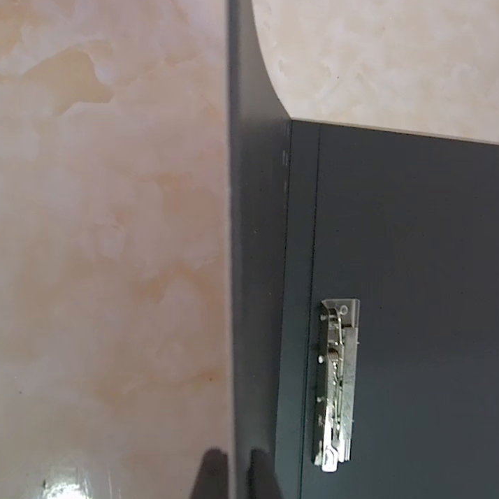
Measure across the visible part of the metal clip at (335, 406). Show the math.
True span ≈ 10.3 cm
Edge pixels: (332, 471), (340, 298)
Span in pixels = √((340 - 332)² + (471 - 298)²) = 173 px
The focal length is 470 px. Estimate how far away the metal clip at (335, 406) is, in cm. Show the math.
Depth = focal length · true span / span in pixels = 470 · 10.3 / 173 = 28.0 cm
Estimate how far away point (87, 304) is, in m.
0.246
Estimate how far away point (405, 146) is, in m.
0.313
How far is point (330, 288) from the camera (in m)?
0.292
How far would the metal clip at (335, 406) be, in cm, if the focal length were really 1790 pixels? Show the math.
Depth = focal length · true span / span in pixels = 1790 · 10.3 / 173 = 106.6 cm
